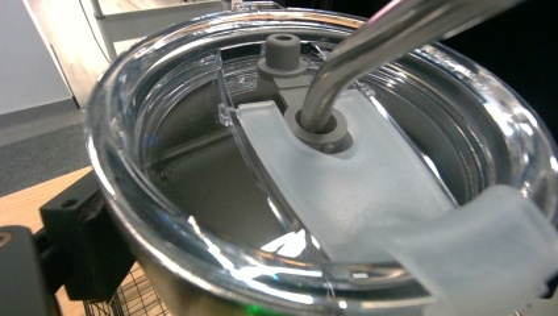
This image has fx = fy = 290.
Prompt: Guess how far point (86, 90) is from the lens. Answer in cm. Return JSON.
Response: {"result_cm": 165.1}

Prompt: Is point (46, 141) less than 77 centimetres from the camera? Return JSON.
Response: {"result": false}

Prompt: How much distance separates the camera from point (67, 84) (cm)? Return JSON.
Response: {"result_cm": 155.2}

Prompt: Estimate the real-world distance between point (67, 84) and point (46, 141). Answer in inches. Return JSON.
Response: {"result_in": 16.1}

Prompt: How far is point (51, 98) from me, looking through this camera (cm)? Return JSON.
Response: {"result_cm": 144.5}

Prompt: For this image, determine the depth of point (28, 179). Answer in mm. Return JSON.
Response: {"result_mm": 1152}

